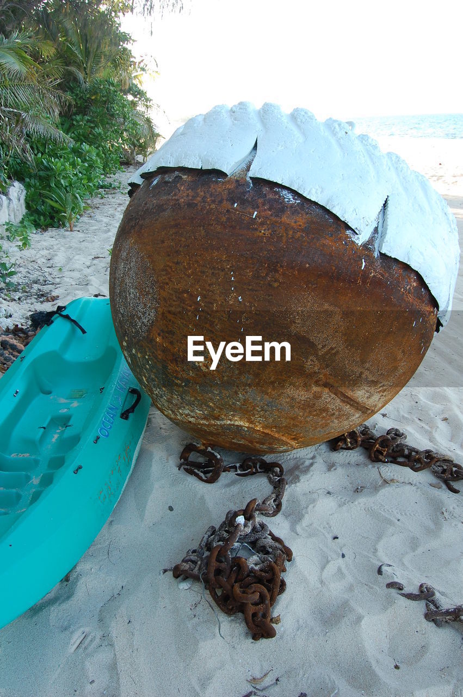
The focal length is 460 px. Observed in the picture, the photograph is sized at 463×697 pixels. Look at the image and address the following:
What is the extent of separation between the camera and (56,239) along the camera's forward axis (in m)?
5.90

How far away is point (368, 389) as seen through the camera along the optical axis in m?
1.76

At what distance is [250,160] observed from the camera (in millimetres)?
1644

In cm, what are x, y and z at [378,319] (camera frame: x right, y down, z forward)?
(52, -10, 161)

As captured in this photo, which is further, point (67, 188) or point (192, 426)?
point (67, 188)

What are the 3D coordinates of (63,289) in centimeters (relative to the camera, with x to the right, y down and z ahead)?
(-160, -56, 439)

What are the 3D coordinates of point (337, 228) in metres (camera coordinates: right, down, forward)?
(0.35, -0.40, 1.54)

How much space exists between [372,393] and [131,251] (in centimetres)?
108

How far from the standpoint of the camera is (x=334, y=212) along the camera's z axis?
1.53 meters

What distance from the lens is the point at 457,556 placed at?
1.83 metres

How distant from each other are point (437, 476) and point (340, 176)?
1544 millimetres

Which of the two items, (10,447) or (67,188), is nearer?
(10,447)

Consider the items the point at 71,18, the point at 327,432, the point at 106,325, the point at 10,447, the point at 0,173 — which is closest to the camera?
the point at 327,432

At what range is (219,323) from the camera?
160 cm

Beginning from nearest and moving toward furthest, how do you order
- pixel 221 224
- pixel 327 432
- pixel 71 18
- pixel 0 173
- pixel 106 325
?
1. pixel 221 224
2. pixel 327 432
3. pixel 106 325
4. pixel 0 173
5. pixel 71 18

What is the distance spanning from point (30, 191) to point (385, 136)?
98.1ft

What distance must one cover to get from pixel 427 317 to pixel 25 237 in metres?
5.07

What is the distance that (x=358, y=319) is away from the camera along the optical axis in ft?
5.22

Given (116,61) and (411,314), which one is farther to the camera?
(116,61)

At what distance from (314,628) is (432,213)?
1.52 meters

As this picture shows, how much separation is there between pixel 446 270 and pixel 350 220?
1.45 ft

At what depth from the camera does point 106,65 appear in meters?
9.98

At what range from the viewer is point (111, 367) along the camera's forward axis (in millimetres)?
2850
